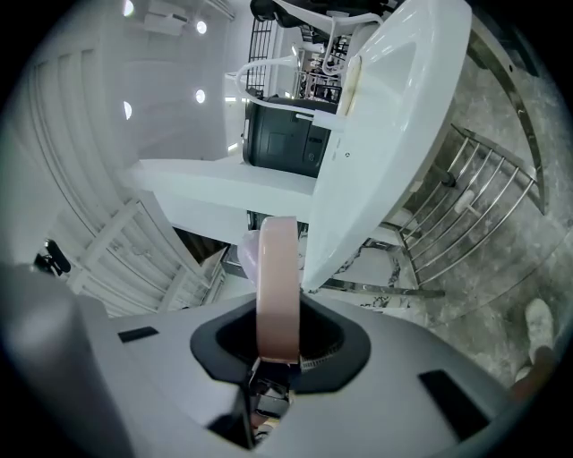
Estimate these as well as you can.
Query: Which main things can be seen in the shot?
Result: White basin, faucet, metal rack, ceiling lights, gripper, a shoe
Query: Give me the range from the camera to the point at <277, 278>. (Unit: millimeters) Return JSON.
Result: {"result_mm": 82}
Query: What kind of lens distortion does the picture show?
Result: It has a strong fisheye look, with curved lines and dark corners.
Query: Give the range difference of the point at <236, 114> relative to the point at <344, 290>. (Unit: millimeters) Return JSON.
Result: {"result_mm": 3211}
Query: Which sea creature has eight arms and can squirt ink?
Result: An octopus
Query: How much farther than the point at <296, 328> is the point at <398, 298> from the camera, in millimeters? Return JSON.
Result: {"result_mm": 614}
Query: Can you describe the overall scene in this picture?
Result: A gripper with a pinkish block-like piece between its dark jaws is seen in an indoor space that looks like a bathroom or showroom. A large white basin with a tall curved faucet stands over a metal rack, and the floor is grey and marbled. The view looks turned on its side, with ceiling lights at the left.
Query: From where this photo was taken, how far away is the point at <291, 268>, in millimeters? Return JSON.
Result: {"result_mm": 85}
